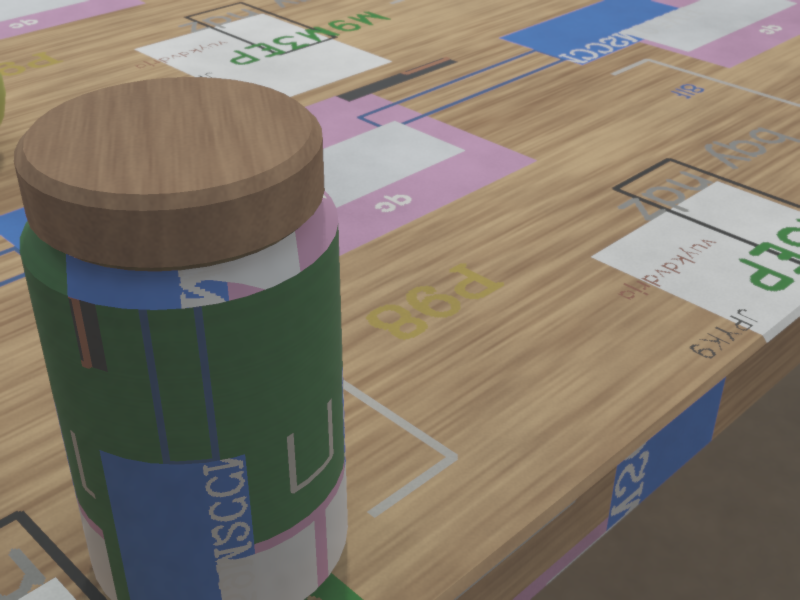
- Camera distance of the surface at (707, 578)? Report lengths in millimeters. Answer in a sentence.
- The z-distance from the camera to the surface at (707, 578) is 1090mm.
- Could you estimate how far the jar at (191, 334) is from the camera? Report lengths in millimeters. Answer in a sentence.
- The z-distance from the camera to the jar at (191, 334) is 180mm.
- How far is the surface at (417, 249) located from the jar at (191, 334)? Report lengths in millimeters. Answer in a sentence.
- The jar at (191, 334) lies at a distance from the surface at (417, 249) of about 198mm.
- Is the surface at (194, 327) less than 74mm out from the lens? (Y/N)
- N
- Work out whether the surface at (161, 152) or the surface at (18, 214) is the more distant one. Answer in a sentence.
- Given the surface at (161, 152) and the surface at (18, 214), the farther one from the lens is the surface at (18, 214).
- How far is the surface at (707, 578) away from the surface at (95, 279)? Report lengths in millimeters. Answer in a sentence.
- The surface at (707, 578) and the surface at (95, 279) sit about 1032mm from each other.
